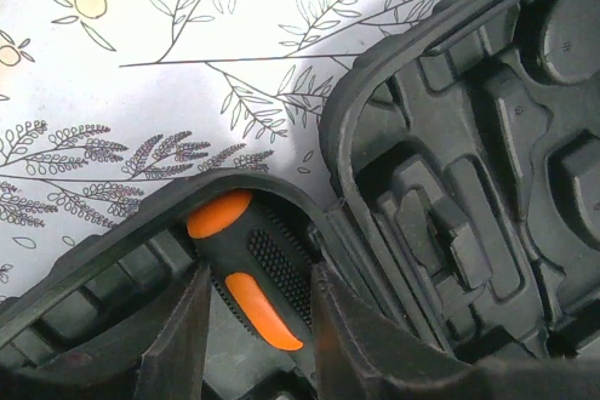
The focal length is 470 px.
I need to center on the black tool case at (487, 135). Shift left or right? Right
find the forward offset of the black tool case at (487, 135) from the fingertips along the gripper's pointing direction 5.3 centimetres
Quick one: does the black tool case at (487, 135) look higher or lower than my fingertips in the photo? Higher
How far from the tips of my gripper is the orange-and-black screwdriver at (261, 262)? 0.5 centimetres
